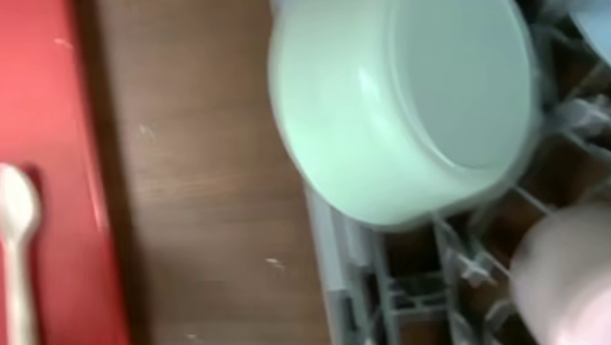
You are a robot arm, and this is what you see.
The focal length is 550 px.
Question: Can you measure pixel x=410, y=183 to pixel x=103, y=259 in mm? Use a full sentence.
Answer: The 3D distance between pixel x=410, y=183 and pixel x=103, y=259 comes to 244 mm.

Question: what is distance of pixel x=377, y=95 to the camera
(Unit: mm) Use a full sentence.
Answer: The estimated depth of pixel x=377, y=95 from the camera is 188 mm.

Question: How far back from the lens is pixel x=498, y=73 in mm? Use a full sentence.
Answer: The camera sees pixel x=498, y=73 at a depth of 221 mm.

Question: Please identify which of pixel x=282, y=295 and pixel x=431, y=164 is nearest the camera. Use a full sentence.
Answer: Depth-wise, of pixel x=282, y=295 and pixel x=431, y=164, the nearer is pixel x=431, y=164.

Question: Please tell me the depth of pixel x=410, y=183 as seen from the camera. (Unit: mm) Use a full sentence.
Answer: Relative to the camera, pixel x=410, y=183 sits at a depth of 202 mm.

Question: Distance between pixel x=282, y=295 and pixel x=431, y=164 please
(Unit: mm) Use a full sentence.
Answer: The straight-line distance between pixel x=282, y=295 and pixel x=431, y=164 is 173 mm.

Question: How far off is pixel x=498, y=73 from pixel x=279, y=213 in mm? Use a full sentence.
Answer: The direct distance between pixel x=279, y=213 and pixel x=498, y=73 works out to 161 mm.

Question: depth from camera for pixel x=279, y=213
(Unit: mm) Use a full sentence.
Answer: Seen from the camera, pixel x=279, y=213 lies at a depth of 336 mm.

